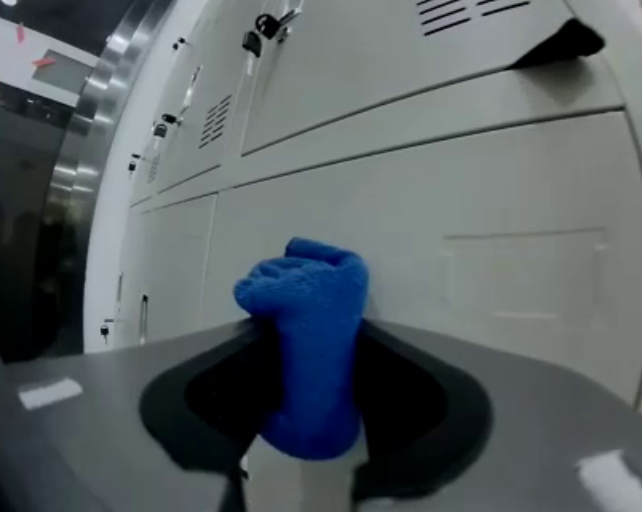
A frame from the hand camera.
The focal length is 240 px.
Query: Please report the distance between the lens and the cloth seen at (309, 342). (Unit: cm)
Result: 9.8 centimetres.
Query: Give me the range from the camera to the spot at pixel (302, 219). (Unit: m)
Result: 0.153 metres.
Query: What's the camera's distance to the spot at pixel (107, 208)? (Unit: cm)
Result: 56.2 centimetres.
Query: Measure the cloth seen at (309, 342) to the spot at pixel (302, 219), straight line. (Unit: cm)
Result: 8.1 centimetres.
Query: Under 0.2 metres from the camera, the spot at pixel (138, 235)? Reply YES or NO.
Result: NO.
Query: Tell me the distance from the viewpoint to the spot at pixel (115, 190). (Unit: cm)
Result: 56.9 centimetres.
